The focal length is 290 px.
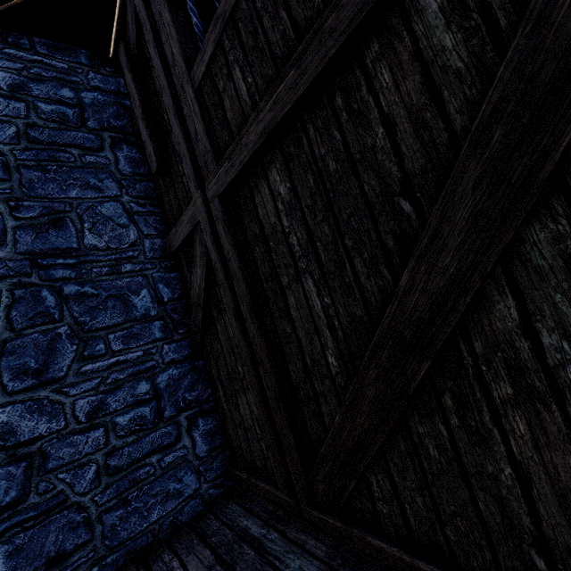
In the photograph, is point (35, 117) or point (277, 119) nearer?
point (277, 119)

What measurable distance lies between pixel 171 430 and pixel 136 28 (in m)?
4.57

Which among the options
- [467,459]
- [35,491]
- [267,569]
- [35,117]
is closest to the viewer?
[467,459]

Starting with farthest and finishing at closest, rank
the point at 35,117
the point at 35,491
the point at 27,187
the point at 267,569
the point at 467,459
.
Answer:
the point at 35,117 → the point at 27,187 → the point at 35,491 → the point at 267,569 → the point at 467,459

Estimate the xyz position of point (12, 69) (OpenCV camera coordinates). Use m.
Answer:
(-3.10, -2.46, 3.25)

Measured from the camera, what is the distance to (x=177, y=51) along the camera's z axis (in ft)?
8.51

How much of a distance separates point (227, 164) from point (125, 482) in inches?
126

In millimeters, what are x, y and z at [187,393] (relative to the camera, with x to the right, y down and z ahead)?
(-1171, 1289, 3422)

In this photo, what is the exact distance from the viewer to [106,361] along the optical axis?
119 inches

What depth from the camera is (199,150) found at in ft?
8.55

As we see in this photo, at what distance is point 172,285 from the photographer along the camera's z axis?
366cm

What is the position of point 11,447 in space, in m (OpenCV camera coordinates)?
(-2.37, 1.40, 2.46)

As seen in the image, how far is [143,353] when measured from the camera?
3254 mm

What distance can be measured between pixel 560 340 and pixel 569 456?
17.6 inches

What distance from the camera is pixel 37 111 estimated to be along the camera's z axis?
3283 mm

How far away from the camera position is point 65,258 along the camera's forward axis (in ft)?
10.0

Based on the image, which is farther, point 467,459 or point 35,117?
point 35,117

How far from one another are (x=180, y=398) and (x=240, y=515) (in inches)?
53.1

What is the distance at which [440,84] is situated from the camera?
46.1 inches

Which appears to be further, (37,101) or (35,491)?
(37,101)

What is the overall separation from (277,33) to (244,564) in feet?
12.4

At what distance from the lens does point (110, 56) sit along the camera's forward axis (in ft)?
13.1

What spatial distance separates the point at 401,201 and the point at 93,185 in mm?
3611
